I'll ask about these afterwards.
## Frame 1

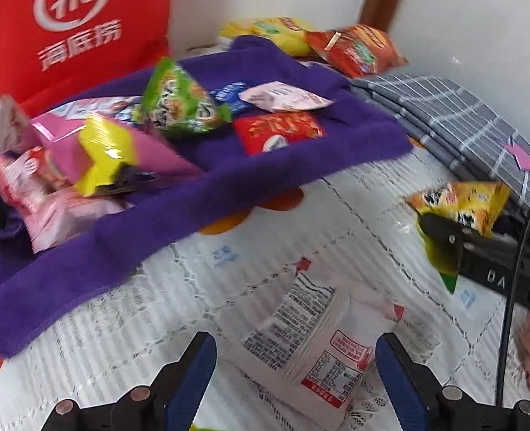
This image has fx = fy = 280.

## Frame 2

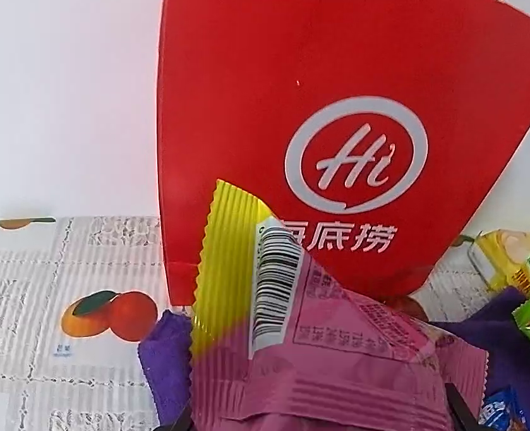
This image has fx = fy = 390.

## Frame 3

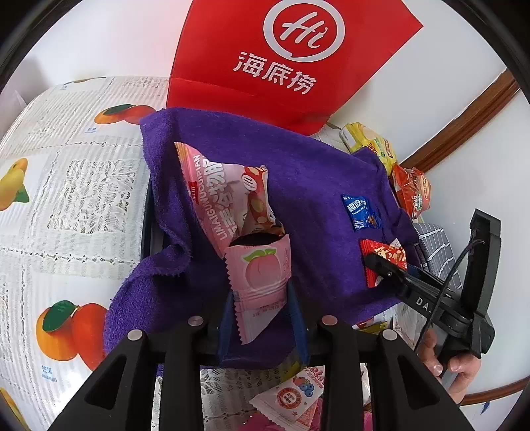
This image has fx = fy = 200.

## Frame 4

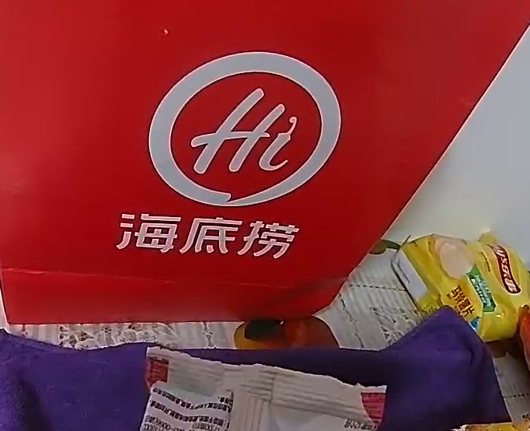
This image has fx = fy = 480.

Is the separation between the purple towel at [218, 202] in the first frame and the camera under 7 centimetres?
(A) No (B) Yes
A
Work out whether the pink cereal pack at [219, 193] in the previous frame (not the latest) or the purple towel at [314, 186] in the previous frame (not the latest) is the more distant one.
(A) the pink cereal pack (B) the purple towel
B
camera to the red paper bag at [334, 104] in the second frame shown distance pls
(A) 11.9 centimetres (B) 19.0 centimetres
B
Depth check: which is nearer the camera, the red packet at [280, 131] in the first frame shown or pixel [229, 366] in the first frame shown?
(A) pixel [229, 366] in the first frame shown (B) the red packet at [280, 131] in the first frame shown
A
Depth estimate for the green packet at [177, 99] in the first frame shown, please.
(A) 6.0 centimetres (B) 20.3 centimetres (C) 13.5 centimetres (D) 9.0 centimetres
B
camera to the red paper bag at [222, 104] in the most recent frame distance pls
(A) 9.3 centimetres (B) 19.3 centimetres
B
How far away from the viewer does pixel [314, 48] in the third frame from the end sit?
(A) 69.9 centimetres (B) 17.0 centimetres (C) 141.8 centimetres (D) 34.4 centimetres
B
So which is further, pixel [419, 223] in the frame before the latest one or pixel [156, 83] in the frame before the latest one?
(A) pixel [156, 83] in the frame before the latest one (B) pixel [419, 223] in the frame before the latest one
B
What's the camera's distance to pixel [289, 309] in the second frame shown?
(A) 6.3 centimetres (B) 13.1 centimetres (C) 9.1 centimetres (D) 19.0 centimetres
C
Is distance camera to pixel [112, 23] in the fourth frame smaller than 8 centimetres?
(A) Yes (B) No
B
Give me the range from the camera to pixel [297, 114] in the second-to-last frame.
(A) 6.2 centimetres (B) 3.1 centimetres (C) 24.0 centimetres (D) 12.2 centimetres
C
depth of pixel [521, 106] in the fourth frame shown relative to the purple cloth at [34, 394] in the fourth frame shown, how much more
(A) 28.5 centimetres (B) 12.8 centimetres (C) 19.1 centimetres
C
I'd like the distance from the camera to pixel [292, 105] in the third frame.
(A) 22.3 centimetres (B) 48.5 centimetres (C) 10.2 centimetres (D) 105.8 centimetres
A
